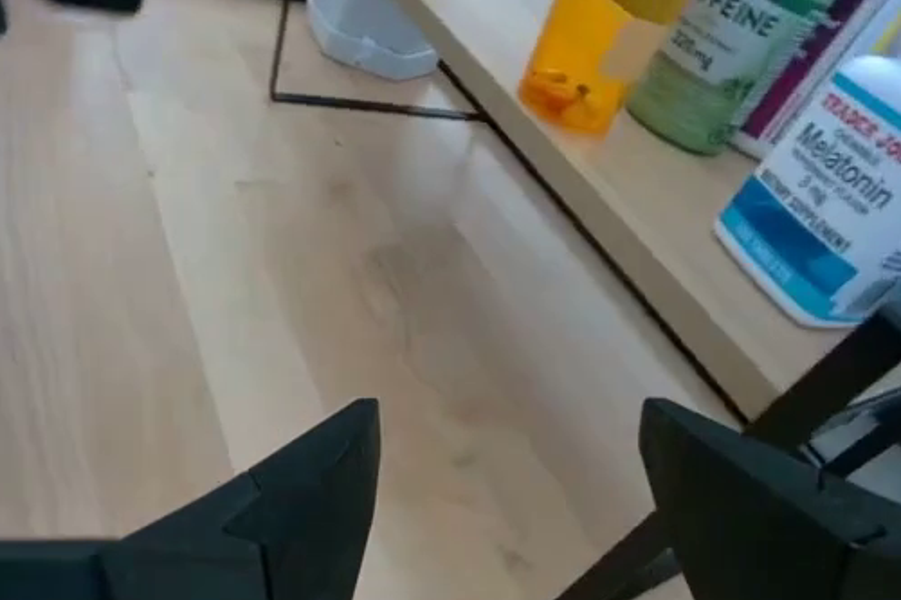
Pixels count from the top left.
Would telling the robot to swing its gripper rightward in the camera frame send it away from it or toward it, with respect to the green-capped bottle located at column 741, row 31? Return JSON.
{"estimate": "toward it"}
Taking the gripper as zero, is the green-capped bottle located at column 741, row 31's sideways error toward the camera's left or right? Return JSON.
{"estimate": "right"}
